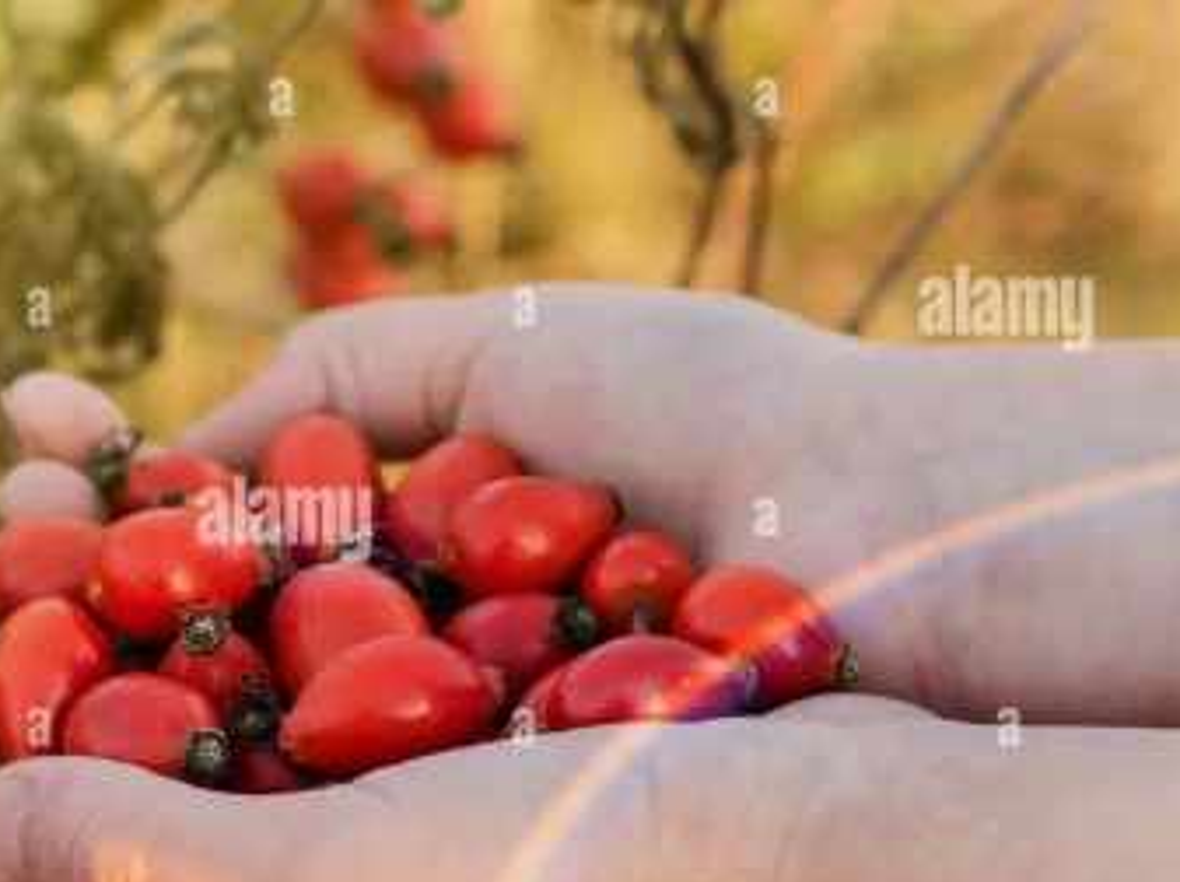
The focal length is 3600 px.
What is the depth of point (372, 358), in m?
0.418
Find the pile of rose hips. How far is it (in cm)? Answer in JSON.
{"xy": [362, 617], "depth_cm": 36.6}
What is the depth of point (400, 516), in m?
0.399
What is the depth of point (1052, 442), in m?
0.377
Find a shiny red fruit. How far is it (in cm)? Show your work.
Pixel: (646, 684)
Endpoints: (547, 694), (751, 680)
Apparent span = √((751 - 547)² + (694 - 680)²) = 204 px
Real span ≈ 2.0 cm
Depth = focal length × real span / apparent span = 3600 × 2.0 / 204 = 35.3 cm
